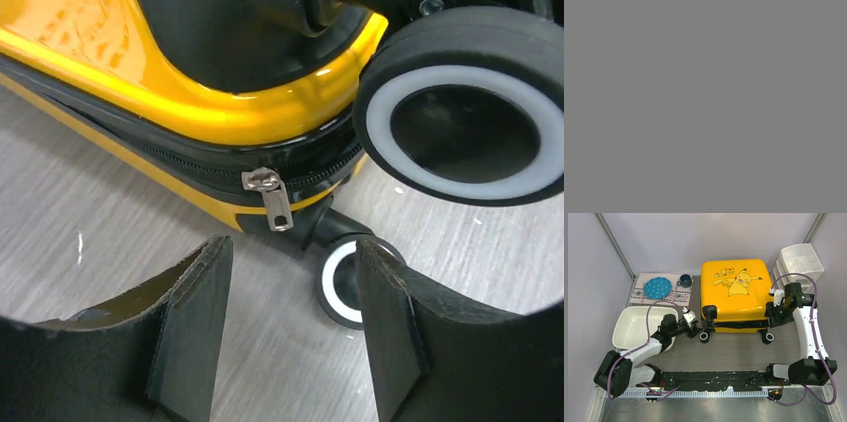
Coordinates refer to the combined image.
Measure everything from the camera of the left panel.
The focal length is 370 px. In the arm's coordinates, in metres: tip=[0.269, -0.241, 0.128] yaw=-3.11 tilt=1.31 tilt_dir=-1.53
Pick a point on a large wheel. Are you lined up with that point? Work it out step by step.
Large wheel: pixel (475, 118)
Where the gripper would land, going straight down: (300, 296)
Gap right in the image ≈ 0.042 m
Gap up in the image ≈ 0.002 m
Image right, in the arm's axes = (cos(yaw), sin(yaw)) = (cos(-3.11), sin(-3.11)) = (-1.000, -0.032)
Image up, in the arm's axes = (-sin(yaw), cos(yaw)) = (0.032, -1.000)
Move = gap right × image right + gap up × image up = 0.042 × (-1.000, -0.032) + 0.002 × (0.032, -1.000) = (-0.042, -0.003) m
New position = tip + move = (0.269, -0.241) + (-0.042, -0.003) = (0.227, -0.244) m
Length of the move = √((-0.042)² + (-0.003)²) = 0.042 m
Lined up (within 0.02 m)? 0.042 ≥ 0.02, so no
